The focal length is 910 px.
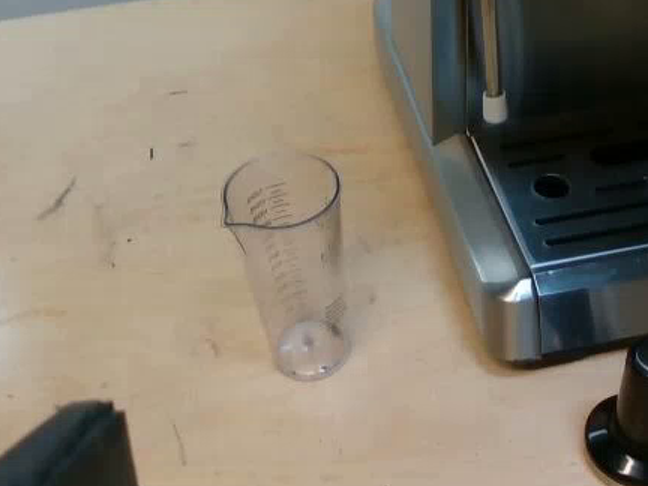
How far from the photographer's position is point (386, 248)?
0.525m

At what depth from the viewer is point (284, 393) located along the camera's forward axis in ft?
1.504

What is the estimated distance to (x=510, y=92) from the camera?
49.2 centimetres

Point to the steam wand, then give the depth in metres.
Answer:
[488,21], 0.439 metres

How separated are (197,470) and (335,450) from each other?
0.065 m

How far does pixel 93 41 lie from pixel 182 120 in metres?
0.138

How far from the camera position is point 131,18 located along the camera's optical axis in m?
0.743

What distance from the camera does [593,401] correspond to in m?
0.436

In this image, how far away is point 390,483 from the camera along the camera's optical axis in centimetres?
41.5

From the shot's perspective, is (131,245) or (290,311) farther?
(131,245)

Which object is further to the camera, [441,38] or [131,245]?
[131,245]

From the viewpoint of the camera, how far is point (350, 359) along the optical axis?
46.9 centimetres

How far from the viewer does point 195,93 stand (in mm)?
657

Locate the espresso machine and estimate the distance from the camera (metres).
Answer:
(608, 68), 0.494 metres

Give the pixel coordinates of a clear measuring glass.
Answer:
(285, 266)

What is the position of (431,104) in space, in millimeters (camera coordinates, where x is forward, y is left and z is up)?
(497, -59, 76)

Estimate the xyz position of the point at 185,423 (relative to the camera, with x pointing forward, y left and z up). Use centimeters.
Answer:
(45.2, 6.8, -8.9)

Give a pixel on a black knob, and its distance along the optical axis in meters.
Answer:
[645,416], 0.375 meters

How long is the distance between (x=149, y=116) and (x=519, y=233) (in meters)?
0.306

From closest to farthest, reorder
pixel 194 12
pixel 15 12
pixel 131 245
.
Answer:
pixel 131 245 < pixel 194 12 < pixel 15 12

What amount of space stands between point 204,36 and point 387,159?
21.3cm
